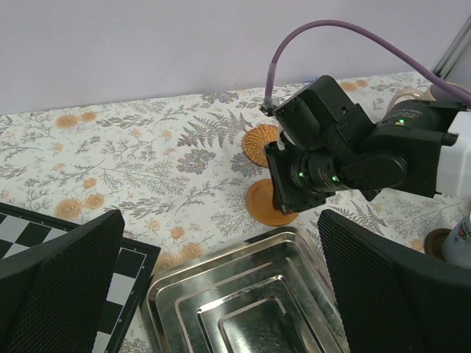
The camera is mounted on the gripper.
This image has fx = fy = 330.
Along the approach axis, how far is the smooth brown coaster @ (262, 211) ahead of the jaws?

About 21.0cm.

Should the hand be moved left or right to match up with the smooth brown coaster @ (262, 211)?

My answer: right.

